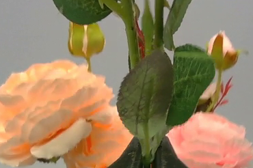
range to the pink rose at x=212, y=147 from gripper tips: 60 mm
